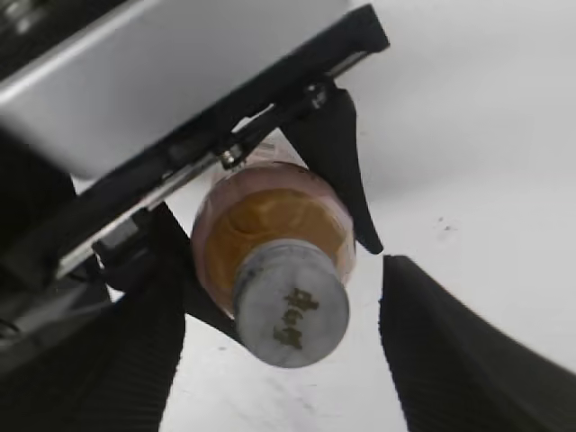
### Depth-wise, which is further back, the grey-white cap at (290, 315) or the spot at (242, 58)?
The grey-white cap at (290, 315) lies farther out.

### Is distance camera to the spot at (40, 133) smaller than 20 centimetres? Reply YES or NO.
YES

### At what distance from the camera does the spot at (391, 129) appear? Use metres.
Around 0.323 metres.

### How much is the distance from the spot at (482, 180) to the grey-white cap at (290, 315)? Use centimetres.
Somewhere around 27.5 centimetres.

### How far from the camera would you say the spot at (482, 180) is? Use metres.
Depth: 0.336 metres.

